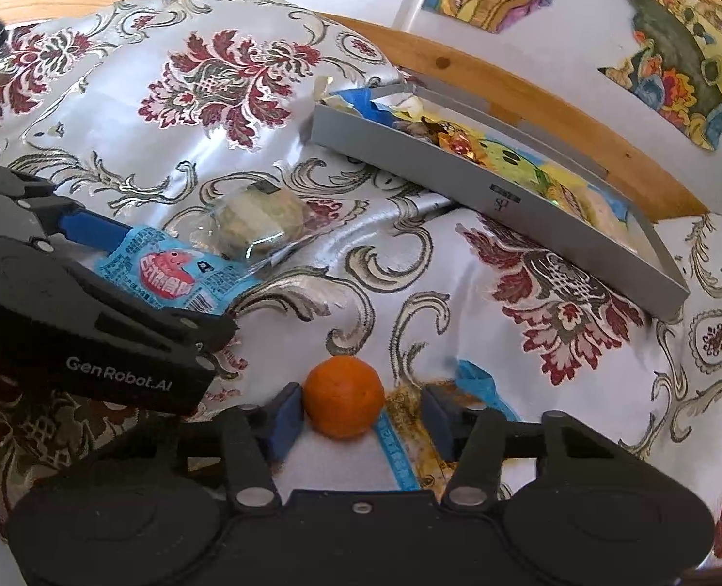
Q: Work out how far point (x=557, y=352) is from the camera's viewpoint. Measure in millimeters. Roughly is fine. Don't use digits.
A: One hundred ninety-six millimetres.
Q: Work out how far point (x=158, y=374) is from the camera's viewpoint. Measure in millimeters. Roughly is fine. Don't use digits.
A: Eighty-nine millimetres.
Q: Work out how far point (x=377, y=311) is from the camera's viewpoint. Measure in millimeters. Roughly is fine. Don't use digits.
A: One hundred ninety-five millimetres.
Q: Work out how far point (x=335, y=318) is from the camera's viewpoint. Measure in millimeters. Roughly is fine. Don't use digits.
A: One hundred eighty-eight millimetres.
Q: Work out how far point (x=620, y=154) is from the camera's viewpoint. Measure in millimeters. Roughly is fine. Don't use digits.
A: Three hundred seventy-four millimetres.
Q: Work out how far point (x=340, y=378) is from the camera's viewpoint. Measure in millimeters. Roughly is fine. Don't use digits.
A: One hundred fifty-one millimetres.
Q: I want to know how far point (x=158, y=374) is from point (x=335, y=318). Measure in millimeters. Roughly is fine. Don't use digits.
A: One hundred nine millimetres.
